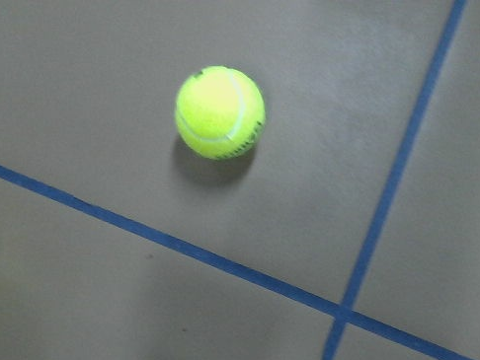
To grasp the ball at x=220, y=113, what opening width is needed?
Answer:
6.4cm
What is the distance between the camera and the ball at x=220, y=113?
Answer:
31.6cm
